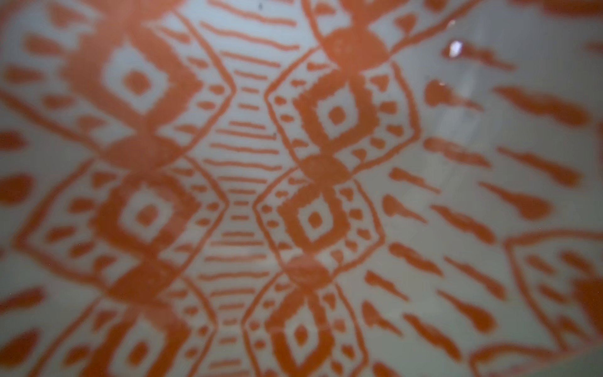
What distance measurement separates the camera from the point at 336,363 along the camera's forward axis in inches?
2.24

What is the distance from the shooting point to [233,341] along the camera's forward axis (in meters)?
0.06

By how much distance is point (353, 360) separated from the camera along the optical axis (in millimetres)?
58

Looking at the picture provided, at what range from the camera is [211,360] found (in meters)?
0.05

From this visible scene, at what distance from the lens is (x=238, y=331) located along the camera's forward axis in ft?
0.19
